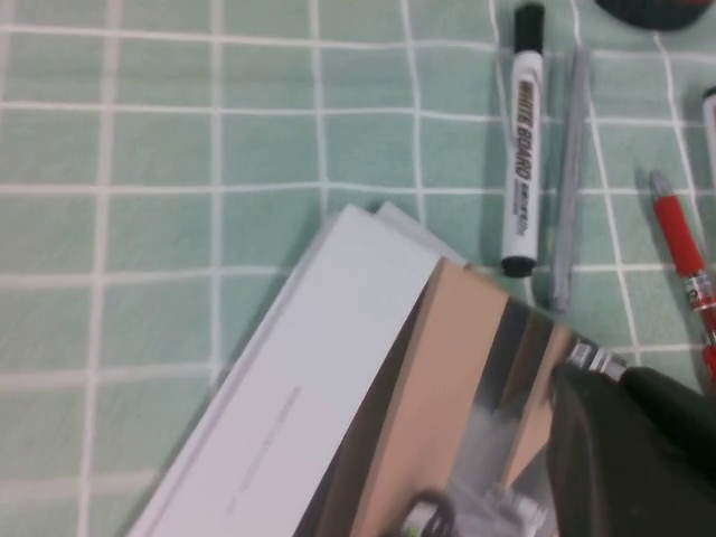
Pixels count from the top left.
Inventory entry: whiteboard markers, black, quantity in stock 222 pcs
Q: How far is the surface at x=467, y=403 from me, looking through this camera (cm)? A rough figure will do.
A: 29 cm
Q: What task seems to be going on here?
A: Possibly picking up or sorting stationery items
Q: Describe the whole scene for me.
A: A green surface with a grid of white lines holds a white box-like object with a tan and dark top, lying at an angle. Near it are a white board marker with a black cap, a slim grey pen-like item and a red one. Dark objects, possibly part of a gripper, show at the lower right.
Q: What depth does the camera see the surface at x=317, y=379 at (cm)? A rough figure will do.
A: 28 cm
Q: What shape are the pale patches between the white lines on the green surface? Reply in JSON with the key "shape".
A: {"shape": "rectangle"}
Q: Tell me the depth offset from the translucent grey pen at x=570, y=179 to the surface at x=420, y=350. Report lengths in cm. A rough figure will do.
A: -5 cm
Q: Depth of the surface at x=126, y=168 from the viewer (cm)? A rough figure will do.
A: 31 cm
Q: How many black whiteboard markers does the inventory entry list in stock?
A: The entry lists 222 pcs in stock.
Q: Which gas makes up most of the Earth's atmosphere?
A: Nitrogen makes up most of the Earth's atmosphere.
